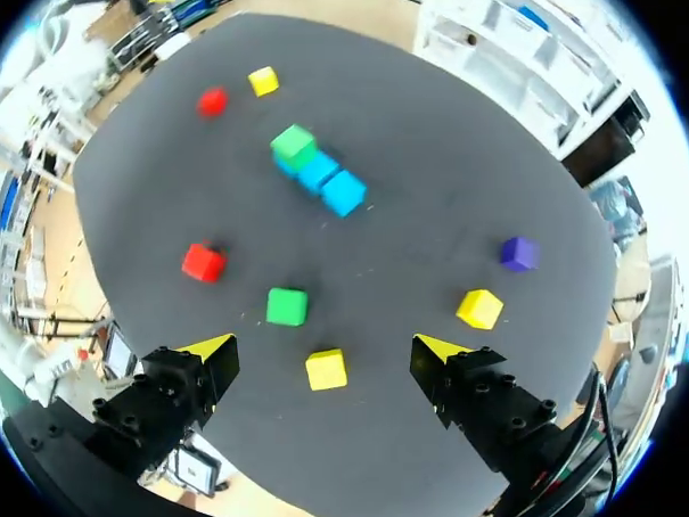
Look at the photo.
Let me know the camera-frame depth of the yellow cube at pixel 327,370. Around 19.0 cm
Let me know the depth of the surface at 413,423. Around 20.6 cm
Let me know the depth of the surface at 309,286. Around 23.5 cm
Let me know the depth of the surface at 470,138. Around 27.1 cm
